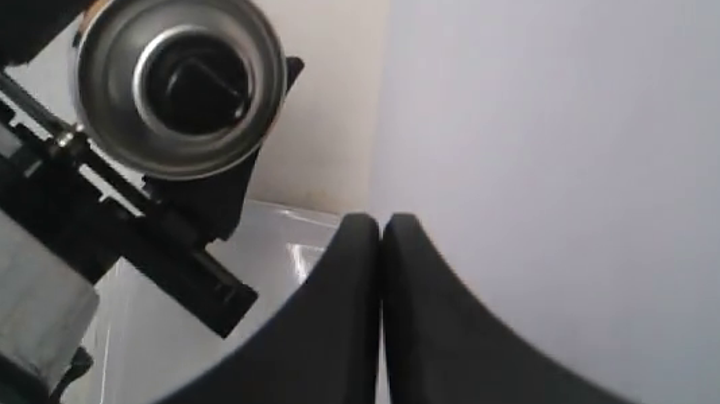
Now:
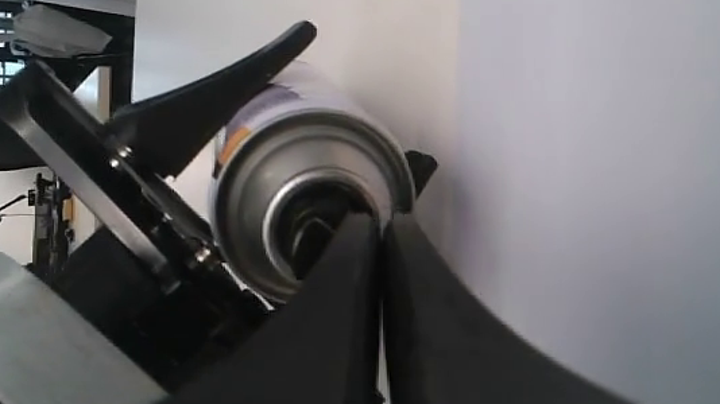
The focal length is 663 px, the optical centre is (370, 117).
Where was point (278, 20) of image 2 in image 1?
hidden
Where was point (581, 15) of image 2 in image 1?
[501, 13]
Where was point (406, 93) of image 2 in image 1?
[330, 76]
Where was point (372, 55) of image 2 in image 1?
[294, 43]
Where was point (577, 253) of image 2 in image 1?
[490, 196]
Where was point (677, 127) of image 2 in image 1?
[575, 95]
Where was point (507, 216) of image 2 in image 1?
[428, 173]
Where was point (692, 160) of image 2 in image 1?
[585, 119]
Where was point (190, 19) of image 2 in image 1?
hidden
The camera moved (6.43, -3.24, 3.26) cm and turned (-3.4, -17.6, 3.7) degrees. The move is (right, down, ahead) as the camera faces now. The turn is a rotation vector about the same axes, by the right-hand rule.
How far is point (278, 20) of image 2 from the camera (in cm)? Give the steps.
In image 1: hidden, so can't triangulate
Depth by eye ≈ 42.1 cm
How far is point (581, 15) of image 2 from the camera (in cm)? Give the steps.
In image 1: (501, 13)
Lens distortion: small
Corrected for the turn = (501, 13) rotated by (3.4, 17.6, -3.7) degrees = (728, -59)
Parallax in x = 728 - 581 = 147 px
Pixels from centre = 728 - 370 = 358 px
Depth = (focal length · move right - pixels from centre · move ahead) / parallax = (663 · 6.43 - 358 · 3.26) / 147 = (4263.09 - 1167.08) / 147 = 3096.01 / 147 = 21.1 cm
